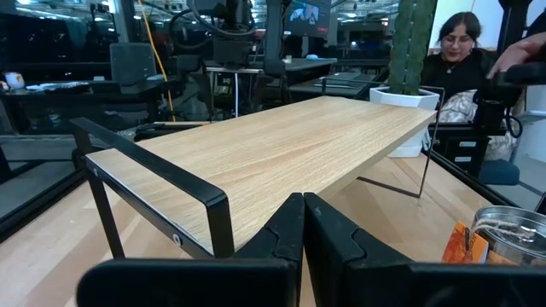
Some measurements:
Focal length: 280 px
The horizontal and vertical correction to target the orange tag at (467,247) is 6.5 in right and 4.3 in down.
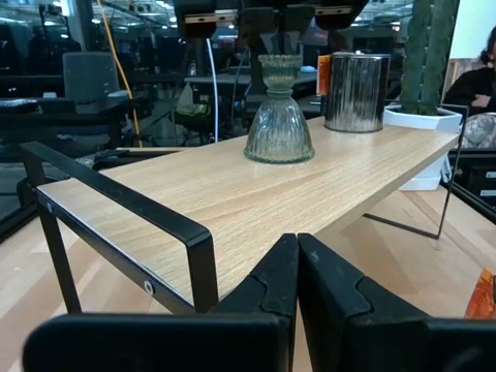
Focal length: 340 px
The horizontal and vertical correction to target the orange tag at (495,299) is 6.5 in right and 4.3 in down.
